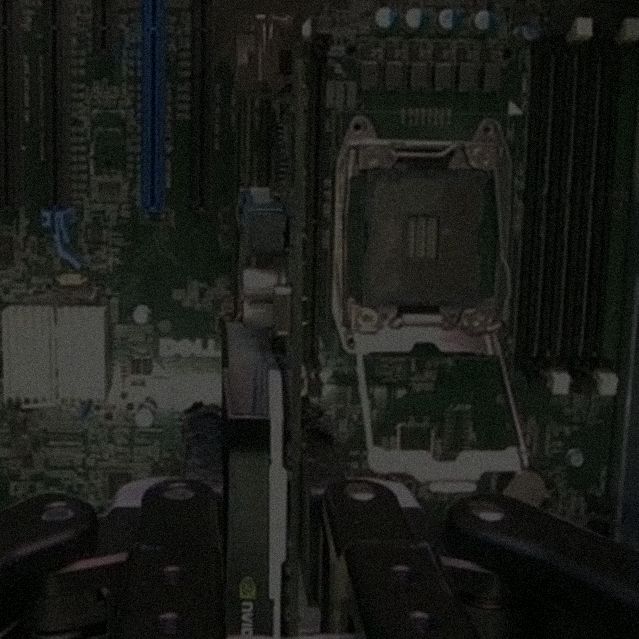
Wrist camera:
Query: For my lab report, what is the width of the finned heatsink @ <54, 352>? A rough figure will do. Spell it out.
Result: Two inches.
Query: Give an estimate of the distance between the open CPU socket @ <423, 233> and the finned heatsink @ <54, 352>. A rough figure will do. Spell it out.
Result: Seven inches.
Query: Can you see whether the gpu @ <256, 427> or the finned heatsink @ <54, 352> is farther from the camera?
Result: The finned heatsink.
